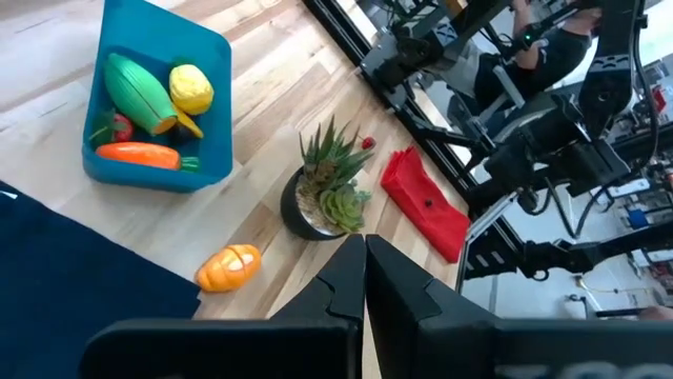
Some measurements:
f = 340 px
Pulling the carrot toward the side edge of the photo it's closest to: right or left? Format: JSON
Answer: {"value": "left"}
If the photo were a map with north at the top, would the carrot be south of the yellow lemon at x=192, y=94? Format: JSON
Answer: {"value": "yes"}
